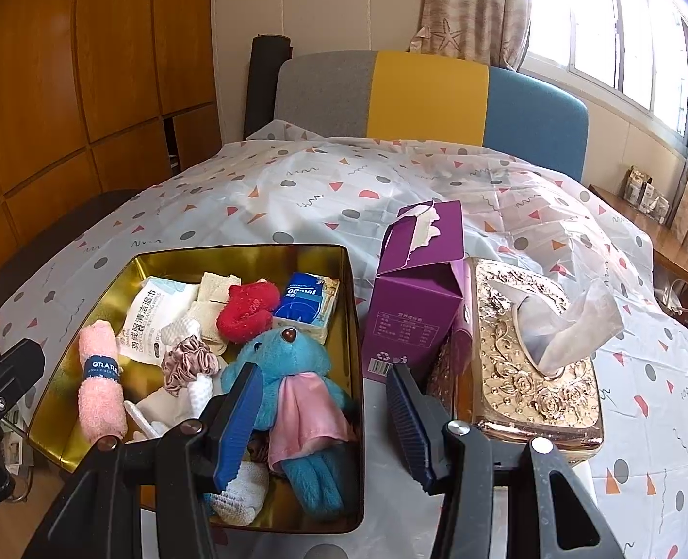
Prompt: In terms of depth, which comes first from the camera: the spot at pixel (388, 41) or the rolled pink towel seen at (100, 387)?
Response: The rolled pink towel seen at (100, 387) is in front.

Prompt: What's the distance to the spot at pixel (414, 258) from the camera position? A rough figure will do.
Response: I'd say 18 cm.

Prompt: how far is the blue plush toy seen at (282, 358) from the rolled pink towel seen at (100, 387) in real life
A rough figure will do.
Response: They're about 16 cm apart.

Prompt: Depth order question: does the red plush seen at (248, 312) come after the ornate gold tissue box seen at (534, 353) going away from the camera?
Response: yes

Prompt: From this vantage point, how far off is the blue plush toy seen at (282, 358)? A rough figure will do.
Response: The depth is 19 cm.

Prompt: How far is the torn purple carton seen at (420, 300) from where the picture was taken? A rough figure will do.
Response: Its depth is about 19 cm.

Prompt: the depth at the gold tin tray seen at (234, 256)? A rough figure will do.
Response: Estimated at 34 cm.

